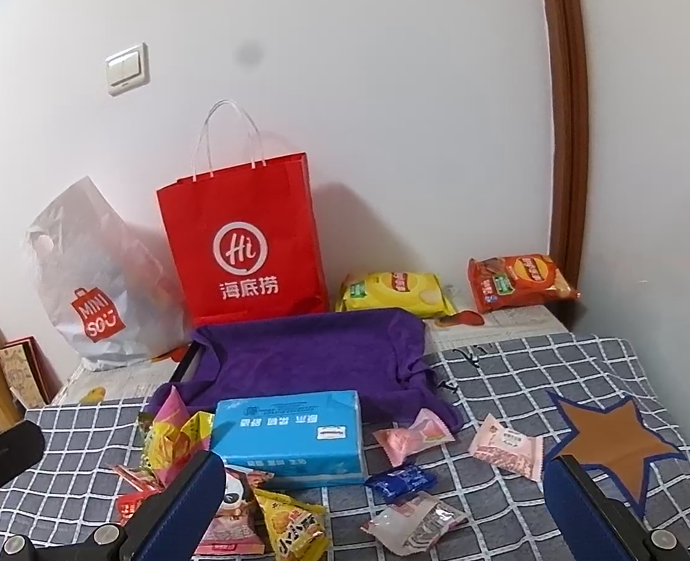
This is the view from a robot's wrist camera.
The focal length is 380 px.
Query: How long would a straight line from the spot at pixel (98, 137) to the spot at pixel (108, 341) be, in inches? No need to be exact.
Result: 15 in
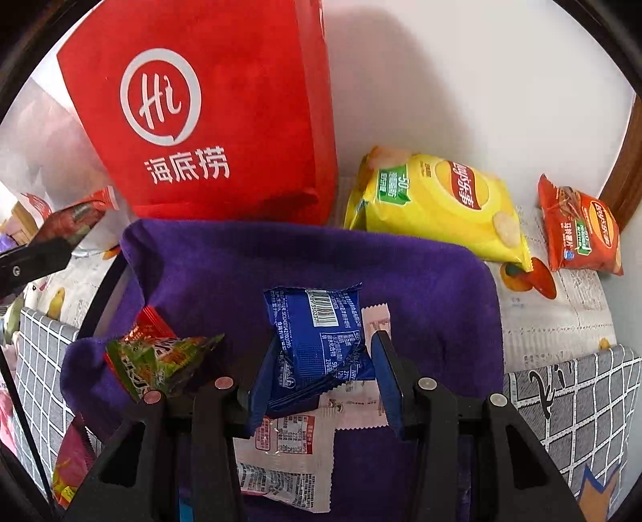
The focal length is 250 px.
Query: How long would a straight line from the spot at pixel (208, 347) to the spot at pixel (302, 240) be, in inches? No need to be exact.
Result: 4 in
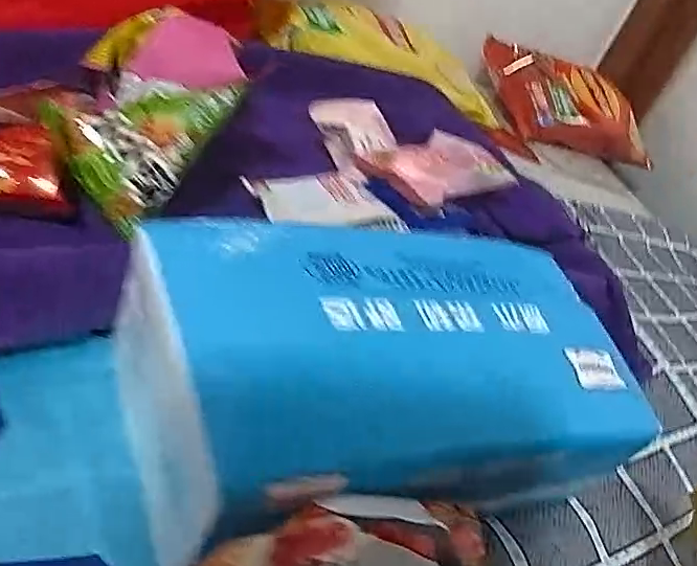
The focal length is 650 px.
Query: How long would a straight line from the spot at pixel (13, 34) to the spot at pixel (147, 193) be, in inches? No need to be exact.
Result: 6 in
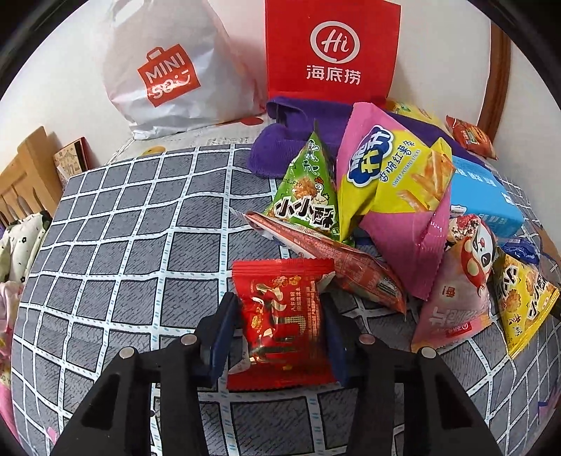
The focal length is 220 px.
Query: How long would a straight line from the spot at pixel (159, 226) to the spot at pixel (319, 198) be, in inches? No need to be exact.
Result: 5 in
